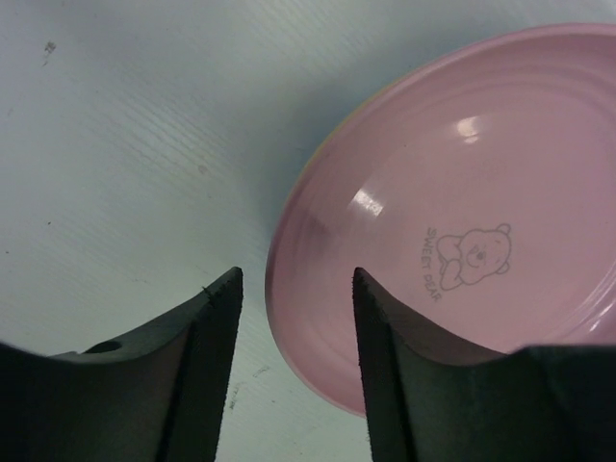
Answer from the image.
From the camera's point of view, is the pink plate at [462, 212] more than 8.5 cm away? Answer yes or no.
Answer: Yes
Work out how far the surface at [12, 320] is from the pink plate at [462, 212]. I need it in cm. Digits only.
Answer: 25.1
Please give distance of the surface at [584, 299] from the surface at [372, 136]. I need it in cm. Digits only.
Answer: 15.9
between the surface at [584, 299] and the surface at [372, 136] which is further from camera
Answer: surface at [584, 299]
